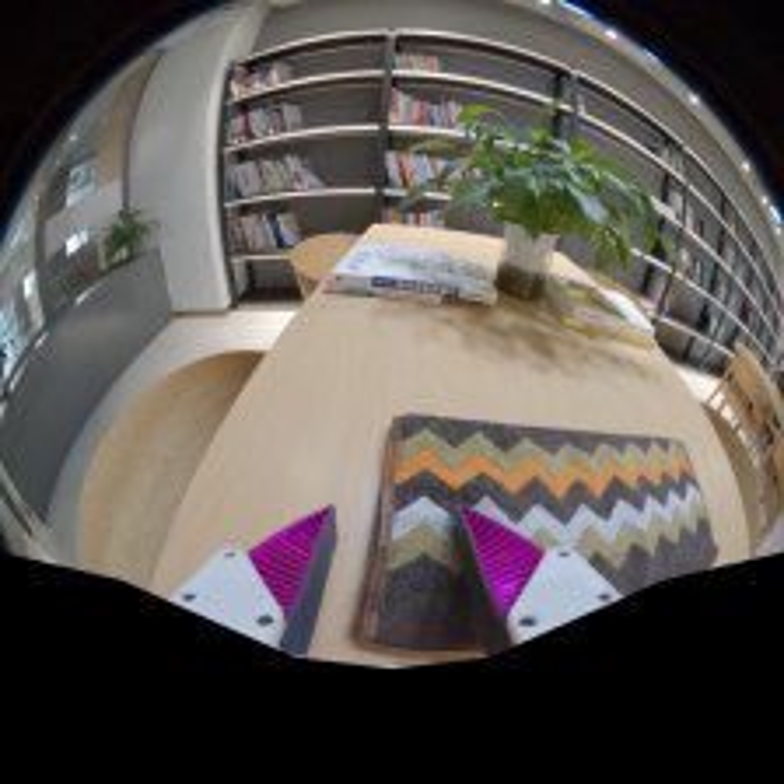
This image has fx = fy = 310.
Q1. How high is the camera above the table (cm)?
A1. It's 20.1 centimetres up.

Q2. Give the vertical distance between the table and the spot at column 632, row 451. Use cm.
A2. It's 1.7 centimetres up.

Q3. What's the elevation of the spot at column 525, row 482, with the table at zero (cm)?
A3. It's 1.6 centimetres up.

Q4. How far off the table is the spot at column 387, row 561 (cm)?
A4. Its height is 1.9 centimetres.

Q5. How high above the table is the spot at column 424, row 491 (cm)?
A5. It's 1.7 centimetres up.

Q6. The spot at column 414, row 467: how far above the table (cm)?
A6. Its height is 1.7 centimetres.

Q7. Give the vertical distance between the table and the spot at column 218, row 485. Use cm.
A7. Its height is 0.0 centimetres.

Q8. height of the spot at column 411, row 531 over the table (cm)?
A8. It's 1.8 centimetres up.

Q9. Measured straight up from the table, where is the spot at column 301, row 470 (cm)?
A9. Its height is 0.0 centimetres.

